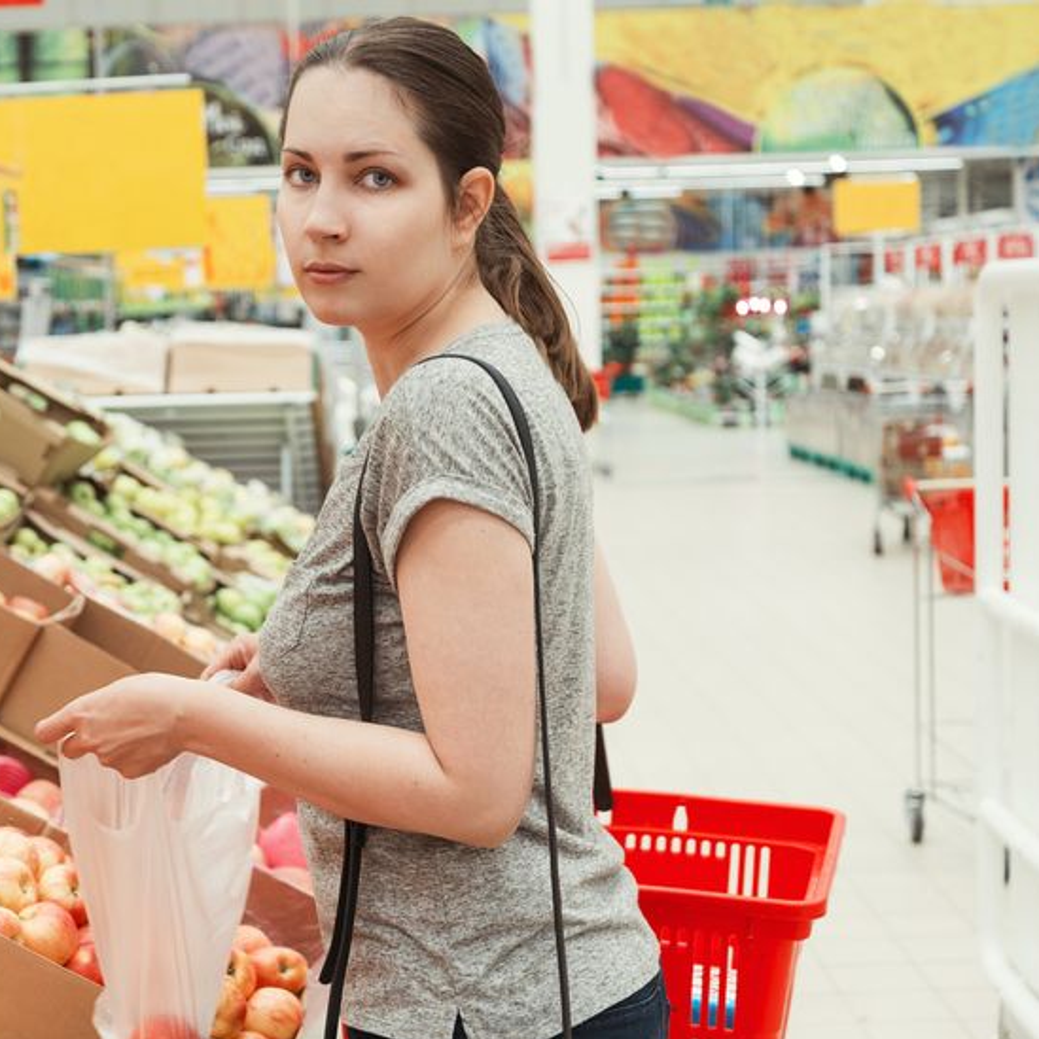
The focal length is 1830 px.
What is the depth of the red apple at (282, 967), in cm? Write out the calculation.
Edge pixels: (253, 968), (309, 968)
Real size: about 7.8 cm
Apparent size = 309 - 253 = 56 px
Depth = focal length * real size / apparent size = 1830 * 7.8 / 56 = 254.9 cm
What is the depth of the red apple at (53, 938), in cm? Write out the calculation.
Edge pixels: (21, 915), (78, 945)
Real size: about 8.4 cm
Apparent size = sqrt((78 - 21)^2 + (945 - 915)^2) = 64 px
Depth = focal length * real size / apparent size = 1830 * 8.4 / 64 = 240.2 cm
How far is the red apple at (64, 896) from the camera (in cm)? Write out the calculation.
Edge pixels: (63, 862), (79, 926)
Real size: about 9.2 cm
Apparent size = sqrt((79 - 63)^2 + (926 - 862)^2) = 66 px
Depth = focal length * real size / apparent size = 1830 * 9.2 / 66 = 255.1 cm
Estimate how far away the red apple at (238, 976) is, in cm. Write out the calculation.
Edge pixels: (242, 951), (242, 998)
Real size: about 6.3 cm
Apparent size = 998 - 951 = 47 px
Depth = focal length * real size / apparent size = 1830 * 6.3 / 47 = 245.3 cm
